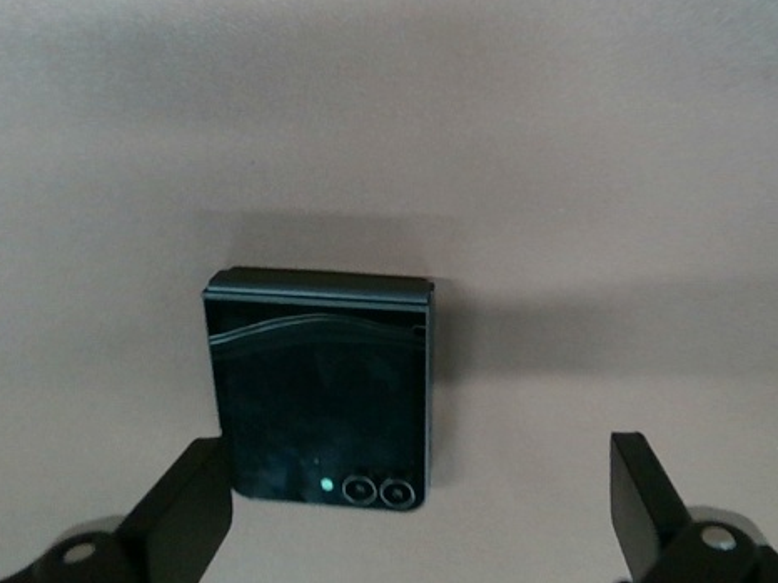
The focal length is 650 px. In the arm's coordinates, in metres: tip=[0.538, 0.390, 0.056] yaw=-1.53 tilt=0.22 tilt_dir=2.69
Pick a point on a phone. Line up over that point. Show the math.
Phone: at (323, 388)
Where the gripper would land: (446, 339)
Gap right in the image ≈ -0.038 m
Gap up in the image ≈ -0.011 m
Image right, in the arm's axes = (cos(yaw), sin(yaw)) = (cos(-1.53), sin(-1.53)) = (0.041, -0.999)
Image up, in the arm's axes = (-sin(yaw), cos(yaw)) = (0.999, 0.041)
Move = gap right × image right + gap up × image up = -0.038 × (0.041, -0.999) + (-0.011) × (0.999, 0.041) = (-0.013, 0.038) m
New position = tip + move = (0.538, 0.390) + (-0.013, 0.038) = (0.525, 0.428) m
Distance to move = √((-0.013)² + 0.038²) = 0.040 m
Lined up before the move (within 0.02 m)? 0.040 ≥ 0.02, so no
